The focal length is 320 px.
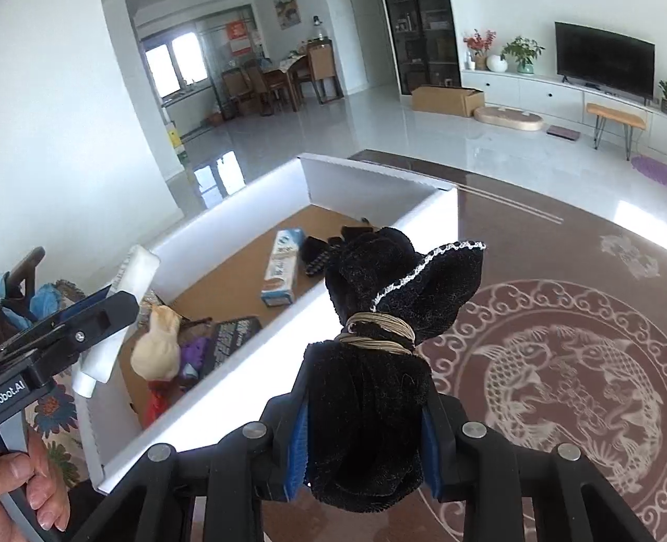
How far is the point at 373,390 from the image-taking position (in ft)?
0.307

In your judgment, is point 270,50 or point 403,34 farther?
point 270,50

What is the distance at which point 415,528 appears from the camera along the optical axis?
0.192 metres

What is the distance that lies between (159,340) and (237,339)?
0.325 ft

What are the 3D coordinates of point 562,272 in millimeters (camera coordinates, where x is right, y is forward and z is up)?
(302, 347, 2)

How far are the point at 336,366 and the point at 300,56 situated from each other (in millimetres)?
4399

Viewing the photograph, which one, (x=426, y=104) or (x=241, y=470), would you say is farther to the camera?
(x=426, y=104)

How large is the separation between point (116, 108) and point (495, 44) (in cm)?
302.0

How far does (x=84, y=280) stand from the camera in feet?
5.365

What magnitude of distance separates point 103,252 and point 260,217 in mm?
1778

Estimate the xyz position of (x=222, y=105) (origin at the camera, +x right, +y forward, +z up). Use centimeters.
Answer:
(-189.5, 462.8, 276.1)

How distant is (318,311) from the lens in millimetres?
270

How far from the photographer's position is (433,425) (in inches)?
3.04

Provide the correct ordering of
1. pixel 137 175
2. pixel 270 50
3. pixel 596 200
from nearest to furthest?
pixel 596 200 → pixel 137 175 → pixel 270 50

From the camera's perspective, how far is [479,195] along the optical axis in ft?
1.712

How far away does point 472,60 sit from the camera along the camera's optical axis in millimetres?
2378

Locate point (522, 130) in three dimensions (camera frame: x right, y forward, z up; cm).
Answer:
(144.7, 202.8, 112.9)

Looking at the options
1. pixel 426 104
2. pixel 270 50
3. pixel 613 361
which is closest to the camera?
pixel 613 361

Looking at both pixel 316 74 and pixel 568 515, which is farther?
pixel 316 74

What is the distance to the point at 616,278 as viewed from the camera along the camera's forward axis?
12.18 inches

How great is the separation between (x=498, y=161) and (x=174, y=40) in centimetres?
517.2

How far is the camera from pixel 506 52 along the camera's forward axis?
6.721 ft

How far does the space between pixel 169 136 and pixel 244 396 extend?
3.719 meters
